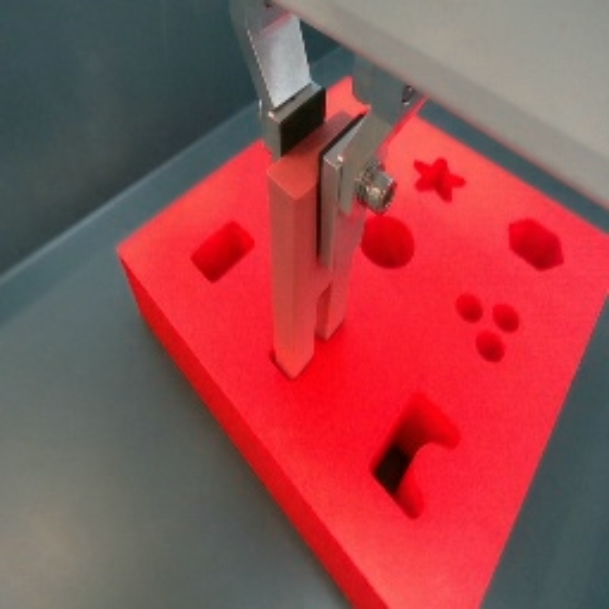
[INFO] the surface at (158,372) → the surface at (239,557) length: 4.0 in
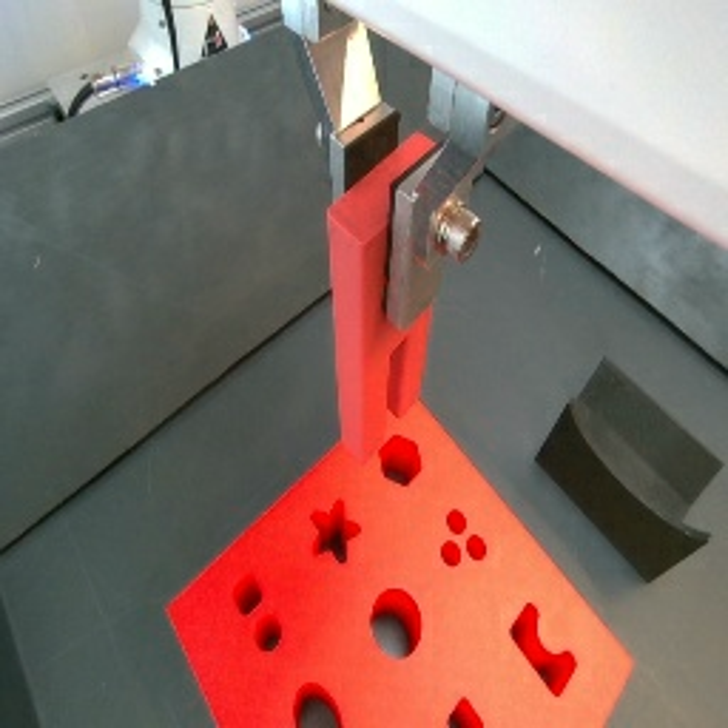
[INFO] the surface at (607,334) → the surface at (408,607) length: 13.7 in
